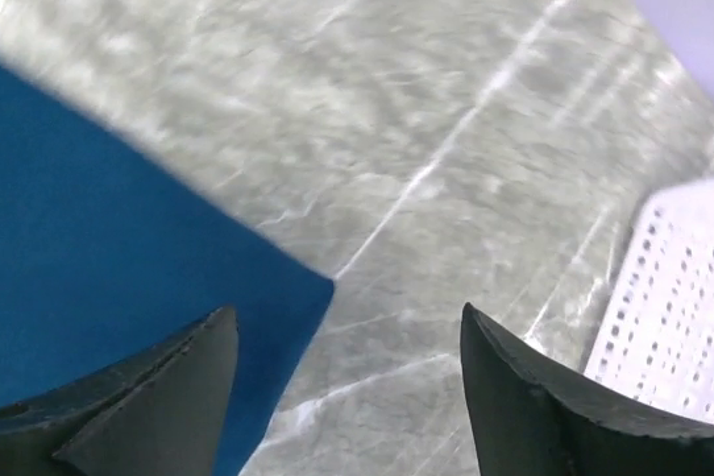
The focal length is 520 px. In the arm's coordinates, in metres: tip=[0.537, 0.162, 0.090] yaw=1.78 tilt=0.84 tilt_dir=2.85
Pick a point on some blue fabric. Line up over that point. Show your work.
Blue fabric: at (74, 255)
Where the gripper would land: (271, 276)
Error right in the image ≈ -0.069 m
Error up in the image ≈ 0.015 m
Image right, in the arm's axes = (cos(yaw), sin(yaw)) = (cos(1.78), sin(1.78)) = (-0.208, 0.978)
Image up, in the arm's axes = (-sin(yaw), cos(yaw)) = (-0.978, -0.208)
Move = error right × image right + error up × image up = -0.069 × (-0.208, 0.978) + 0.015 × (-0.978, -0.208) = (0.000, -0.071) m
Goal = tip + move = (0.537, 0.162) + (0.000, -0.071) = (0.537, 0.091) m
Distance to move = √(0.000² + (-0.071)²) = 0.071 m
Already lined up (within 0.02 m)? 0.071 ≥ 0.02, so no
